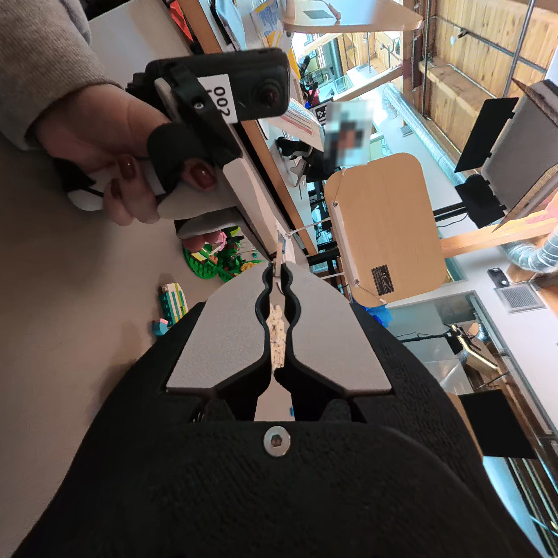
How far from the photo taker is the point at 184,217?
0.136 metres

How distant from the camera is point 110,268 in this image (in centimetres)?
18.4

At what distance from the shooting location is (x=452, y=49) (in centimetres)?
419.7

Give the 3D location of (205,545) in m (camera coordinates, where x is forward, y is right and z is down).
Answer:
(0.037, -0.012, 0.043)

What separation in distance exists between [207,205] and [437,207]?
5081 mm

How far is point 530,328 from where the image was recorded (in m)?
3.060

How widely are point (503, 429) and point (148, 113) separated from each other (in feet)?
5.818

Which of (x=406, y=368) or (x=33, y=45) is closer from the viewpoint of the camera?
(x=406, y=368)

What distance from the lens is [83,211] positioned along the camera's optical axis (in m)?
0.176

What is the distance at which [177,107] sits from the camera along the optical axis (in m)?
0.142

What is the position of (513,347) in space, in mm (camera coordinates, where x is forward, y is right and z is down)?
(3043, 3055, 894)

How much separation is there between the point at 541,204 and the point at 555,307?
1.488 m

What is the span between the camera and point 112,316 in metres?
0.176

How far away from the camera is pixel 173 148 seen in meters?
0.129

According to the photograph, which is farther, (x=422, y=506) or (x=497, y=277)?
(x=497, y=277)

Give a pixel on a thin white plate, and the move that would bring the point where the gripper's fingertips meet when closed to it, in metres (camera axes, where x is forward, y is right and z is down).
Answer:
(276, 273), offset (-0.017, -0.001, 0.005)

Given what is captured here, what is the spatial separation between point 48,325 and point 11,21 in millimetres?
160

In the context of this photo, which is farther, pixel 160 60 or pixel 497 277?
pixel 497 277
